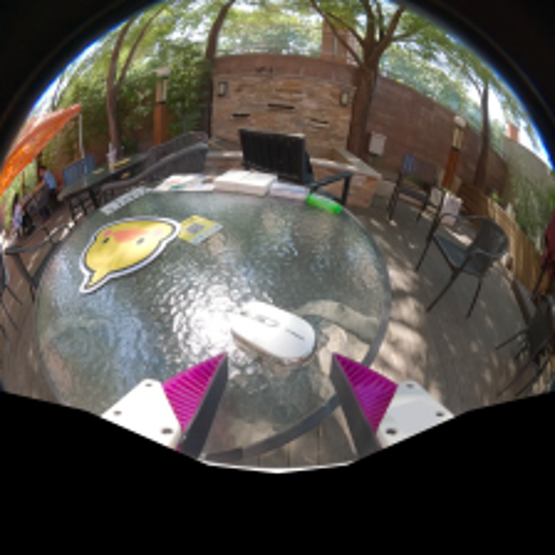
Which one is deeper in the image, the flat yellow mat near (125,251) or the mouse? the flat yellow mat
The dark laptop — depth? 1002 mm
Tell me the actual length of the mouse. 98 mm
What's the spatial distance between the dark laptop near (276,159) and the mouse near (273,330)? 1015 mm
